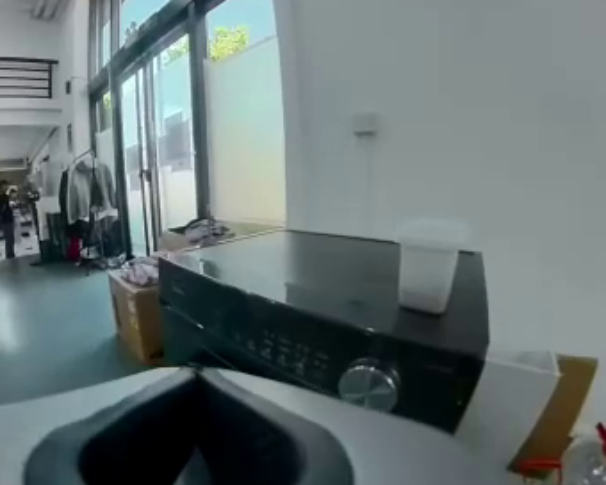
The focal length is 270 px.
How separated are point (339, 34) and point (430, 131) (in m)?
0.554

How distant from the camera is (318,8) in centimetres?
104.8

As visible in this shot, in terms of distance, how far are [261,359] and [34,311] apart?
257.8cm

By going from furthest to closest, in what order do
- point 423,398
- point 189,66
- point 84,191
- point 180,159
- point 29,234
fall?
point 29,234, point 84,191, point 180,159, point 189,66, point 423,398

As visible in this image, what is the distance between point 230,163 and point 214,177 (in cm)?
20.9

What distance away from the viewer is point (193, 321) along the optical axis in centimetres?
46.5

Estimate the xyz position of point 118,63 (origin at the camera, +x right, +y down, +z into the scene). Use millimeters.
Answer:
(-2043, -2257, 2370)

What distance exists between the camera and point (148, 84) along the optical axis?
2.221 meters

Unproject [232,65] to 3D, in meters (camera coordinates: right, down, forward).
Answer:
(-0.422, -1.291, 1.712)

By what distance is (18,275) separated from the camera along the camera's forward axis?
2.273 metres

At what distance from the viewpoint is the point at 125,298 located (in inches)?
49.21

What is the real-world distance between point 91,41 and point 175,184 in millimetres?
3505

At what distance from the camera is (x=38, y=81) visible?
2877 mm

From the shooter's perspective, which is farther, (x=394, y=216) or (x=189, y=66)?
(x=189, y=66)

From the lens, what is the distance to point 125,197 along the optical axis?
290.2 centimetres

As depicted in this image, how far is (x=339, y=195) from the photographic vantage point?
120.6 centimetres

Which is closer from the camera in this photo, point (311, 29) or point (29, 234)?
point (311, 29)

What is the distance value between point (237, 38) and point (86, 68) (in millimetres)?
3414

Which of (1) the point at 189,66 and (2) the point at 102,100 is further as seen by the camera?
(2) the point at 102,100

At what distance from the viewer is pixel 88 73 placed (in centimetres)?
293.5

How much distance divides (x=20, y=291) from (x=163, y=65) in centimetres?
296.7

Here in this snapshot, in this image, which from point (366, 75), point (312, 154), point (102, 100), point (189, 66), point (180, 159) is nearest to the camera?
point (366, 75)

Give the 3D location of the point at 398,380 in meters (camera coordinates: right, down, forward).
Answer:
(0.104, 0.138, 0.274)
